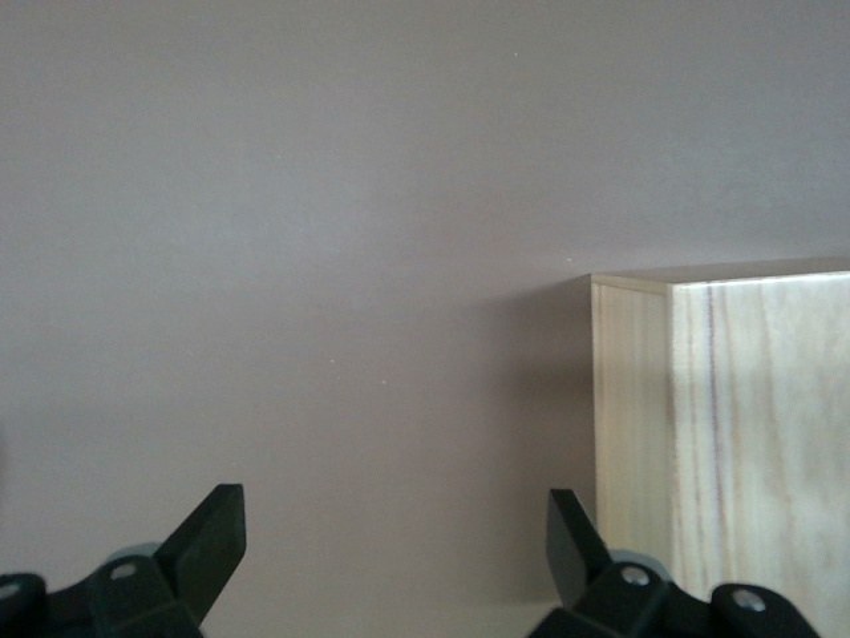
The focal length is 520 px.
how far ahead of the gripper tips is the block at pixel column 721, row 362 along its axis 230 millimetres
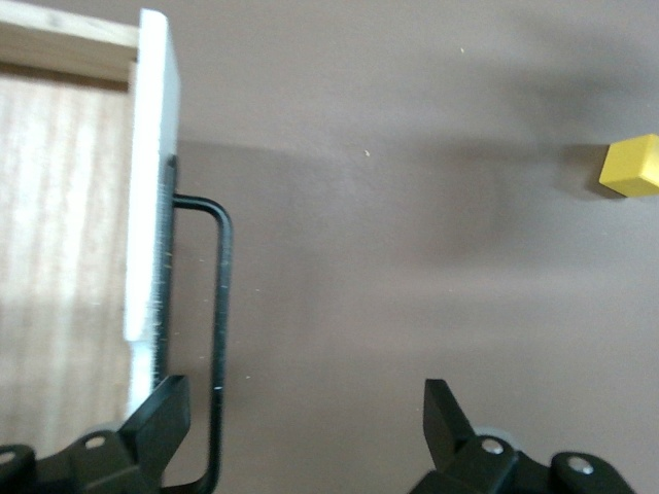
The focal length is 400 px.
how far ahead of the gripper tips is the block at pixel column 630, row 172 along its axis 267 millimetres
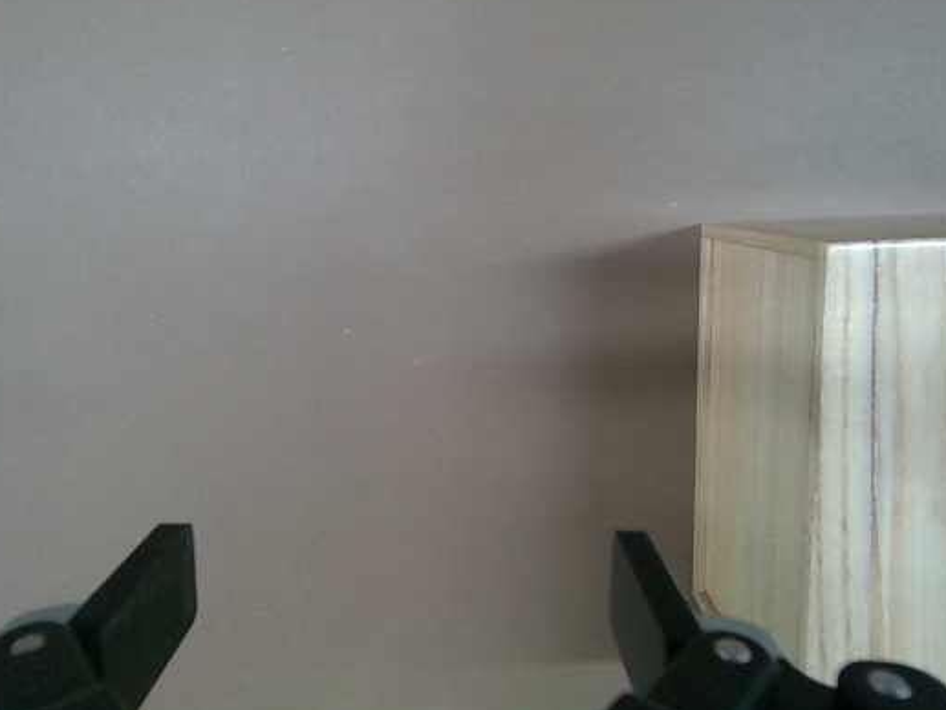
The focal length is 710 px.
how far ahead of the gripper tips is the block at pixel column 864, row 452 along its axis 250 millimetres
